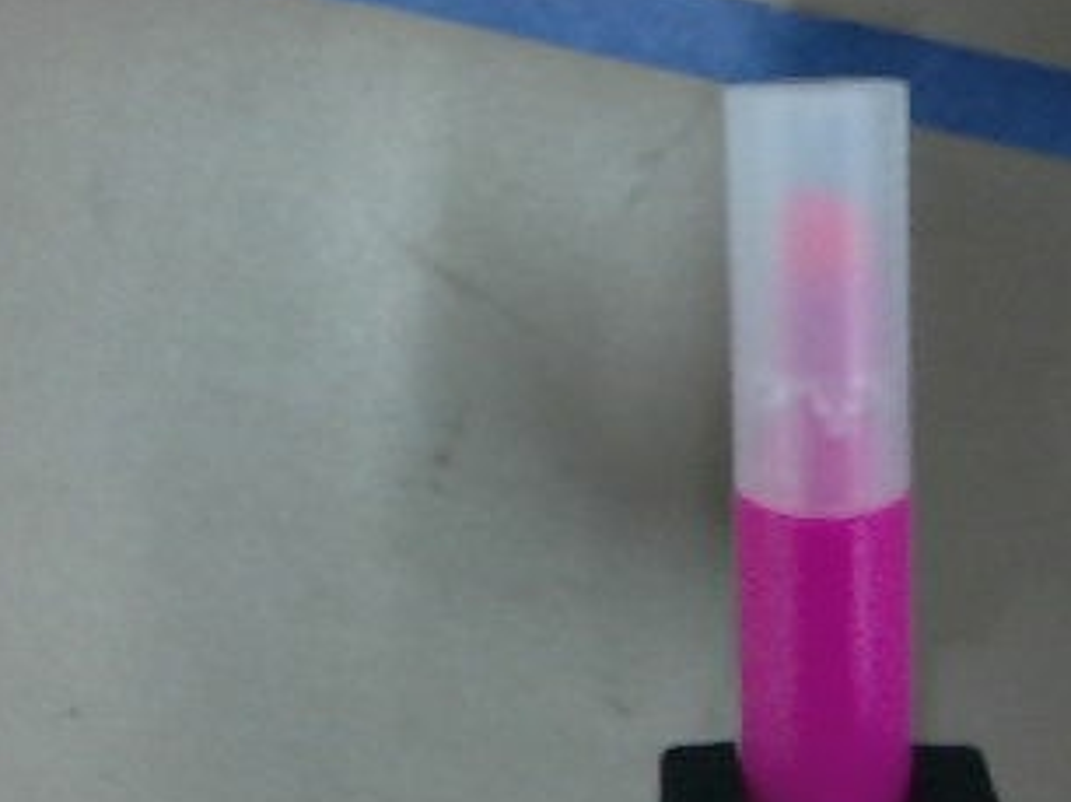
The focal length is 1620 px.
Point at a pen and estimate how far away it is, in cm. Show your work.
Position in the image: (813, 152)
Opposite edges: (740, 590), (908, 590)
Apparent size = 908 - 740 = 168 px
True size ~ 1.6 cm
Distance = focal length * true size / apparent size = 1620 * 1.6 / 168 = 15.4 cm
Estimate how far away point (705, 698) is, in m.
0.20
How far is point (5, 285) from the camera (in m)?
0.20
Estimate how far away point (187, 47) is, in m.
0.19
